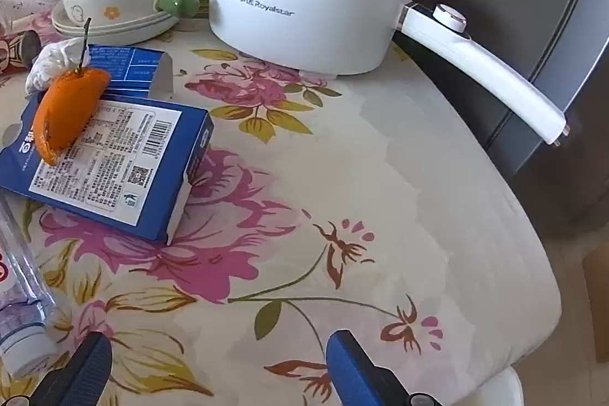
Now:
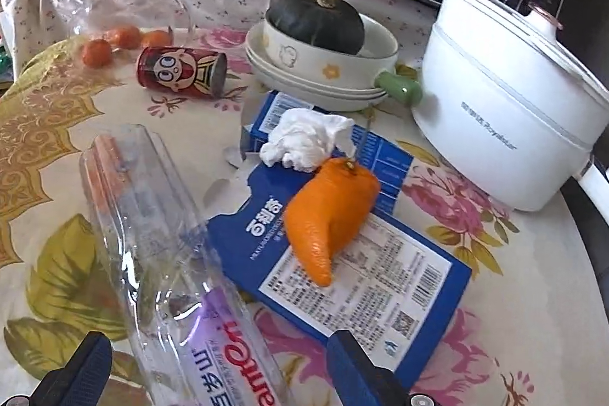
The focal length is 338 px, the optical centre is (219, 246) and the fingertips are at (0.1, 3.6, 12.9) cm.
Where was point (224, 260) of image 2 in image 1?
out of view
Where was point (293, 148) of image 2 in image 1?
[38, 71]
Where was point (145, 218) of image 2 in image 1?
out of view
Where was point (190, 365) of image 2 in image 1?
out of view
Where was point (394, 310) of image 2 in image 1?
[128, 167]
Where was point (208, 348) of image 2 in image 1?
out of view
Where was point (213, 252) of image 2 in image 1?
out of view
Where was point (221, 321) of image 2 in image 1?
out of view
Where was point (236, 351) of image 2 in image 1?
out of view
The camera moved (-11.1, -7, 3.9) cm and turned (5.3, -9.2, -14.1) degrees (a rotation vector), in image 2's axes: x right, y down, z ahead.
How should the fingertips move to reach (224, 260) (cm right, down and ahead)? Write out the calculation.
Match in image 1: out of view, so can't triangulate
Estimated depth ≈ 20.3 cm
Right of the camera = (x - centre x) * depth / focal length = (224 - 219) * 20.3 / 338 = 0.3 cm
Down from the camera = (y - centre y) * depth / focal length = (260 - 246) * 20.3 / 338 = 0.8 cm
From the fingertips = (right, down, depth) - fingertips = (0.3, 0.8, 20.3) - (0.1, 3.6, 12.9) = (0.2, -2.8, 7.4) cm
Is that point where the fingertips would close? no
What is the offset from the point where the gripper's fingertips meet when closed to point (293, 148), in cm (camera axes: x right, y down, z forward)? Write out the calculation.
Match in image 1: (38, 71)
Lens distortion: too large to triangulate
Estimated depth ≈ 19.3 cm
Right of the camera ≈ 4.4 cm
Down from the camera ≈ -5.8 cm
From the fingertips = (right, down, depth) - fingertips = (4.4, -5.8, 19.3) - (0.1, 3.6, 12.9) = (4.3, -9.4, 6.4) cm
Is that point where the fingertips would close? no
